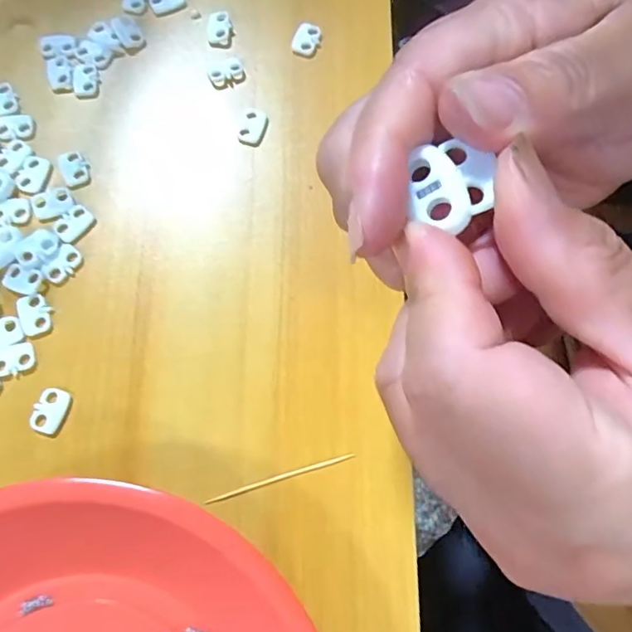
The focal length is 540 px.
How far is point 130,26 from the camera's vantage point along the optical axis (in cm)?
28.4

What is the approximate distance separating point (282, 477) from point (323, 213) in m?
0.122

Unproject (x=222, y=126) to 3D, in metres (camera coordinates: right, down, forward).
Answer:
(-0.046, -0.094, 0.266)

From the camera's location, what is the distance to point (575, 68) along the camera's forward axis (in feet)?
0.392

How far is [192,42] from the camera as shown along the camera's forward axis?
0.929 feet

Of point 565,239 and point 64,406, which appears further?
point 64,406

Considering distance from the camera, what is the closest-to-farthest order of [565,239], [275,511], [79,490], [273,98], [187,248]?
1. [565,239]
2. [79,490]
3. [275,511]
4. [187,248]
5. [273,98]

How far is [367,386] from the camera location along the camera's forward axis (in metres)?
0.232

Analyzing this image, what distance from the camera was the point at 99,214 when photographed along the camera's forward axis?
25.4 centimetres

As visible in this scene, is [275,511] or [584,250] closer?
[584,250]

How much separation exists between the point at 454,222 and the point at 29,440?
0.651 feet

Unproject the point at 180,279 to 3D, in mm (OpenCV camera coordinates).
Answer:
(-61, -16, 241)

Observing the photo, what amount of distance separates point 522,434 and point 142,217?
21.0 centimetres

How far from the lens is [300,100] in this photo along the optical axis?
0.274 meters

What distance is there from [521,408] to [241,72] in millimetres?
245

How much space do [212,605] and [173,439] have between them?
6.6 centimetres

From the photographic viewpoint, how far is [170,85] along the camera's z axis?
27.3 cm

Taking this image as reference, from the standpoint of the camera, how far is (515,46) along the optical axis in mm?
126

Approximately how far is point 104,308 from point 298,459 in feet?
0.358

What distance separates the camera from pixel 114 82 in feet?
0.909

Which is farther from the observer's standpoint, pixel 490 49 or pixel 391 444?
pixel 391 444

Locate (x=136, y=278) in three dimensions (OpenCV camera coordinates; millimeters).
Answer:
(-81, -17, 243)

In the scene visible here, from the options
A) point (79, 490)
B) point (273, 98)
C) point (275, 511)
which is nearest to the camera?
point (79, 490)
